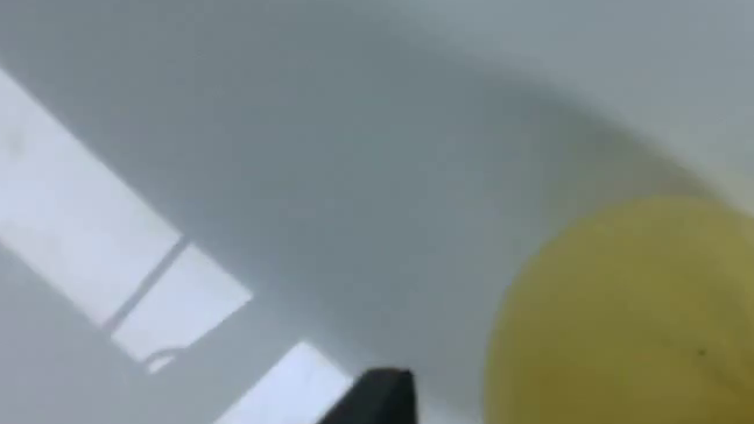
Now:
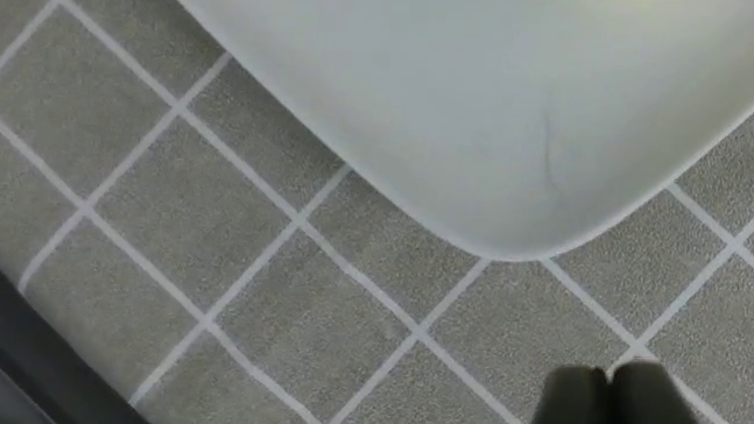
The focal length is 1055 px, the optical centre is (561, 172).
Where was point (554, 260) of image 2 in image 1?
out of view
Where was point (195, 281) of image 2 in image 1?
out of view
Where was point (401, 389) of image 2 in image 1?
out of view
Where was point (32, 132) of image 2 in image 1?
out of view
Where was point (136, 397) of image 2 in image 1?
out of view
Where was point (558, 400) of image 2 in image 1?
on the gripper
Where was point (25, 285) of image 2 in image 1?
out of view
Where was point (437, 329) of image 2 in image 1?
out of view
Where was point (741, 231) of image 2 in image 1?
out of view
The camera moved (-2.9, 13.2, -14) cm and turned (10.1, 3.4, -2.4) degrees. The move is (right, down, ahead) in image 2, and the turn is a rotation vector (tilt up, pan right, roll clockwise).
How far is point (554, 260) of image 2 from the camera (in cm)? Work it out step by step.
Match in image 1: out of view, so can't triangulate
Depth ≈ 30.7 cm
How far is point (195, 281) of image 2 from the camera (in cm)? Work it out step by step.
Match in image 1: out of view, so can't triangulate
Depth ≈ 31.5 cm
